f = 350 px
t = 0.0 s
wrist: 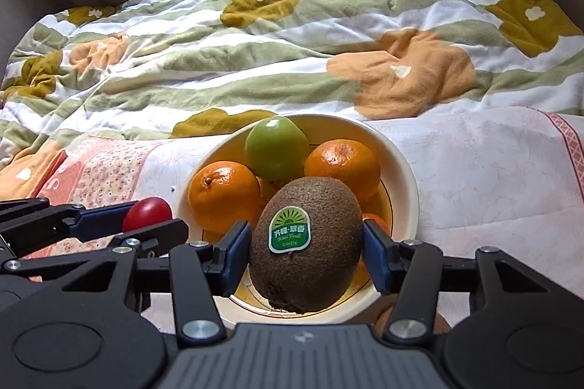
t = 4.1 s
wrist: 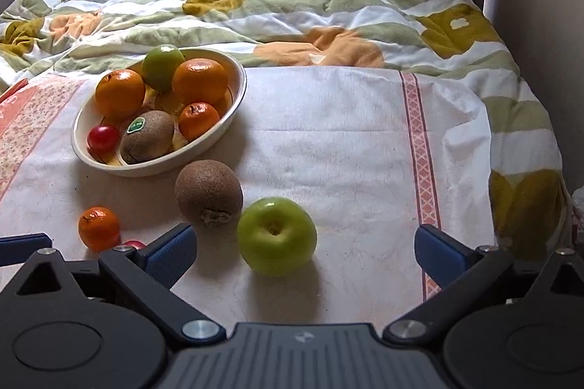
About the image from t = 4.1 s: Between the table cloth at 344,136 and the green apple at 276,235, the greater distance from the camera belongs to the table cloth.
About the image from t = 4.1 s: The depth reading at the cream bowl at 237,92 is thirteen inches.
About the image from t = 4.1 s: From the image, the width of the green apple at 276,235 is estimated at two inches.
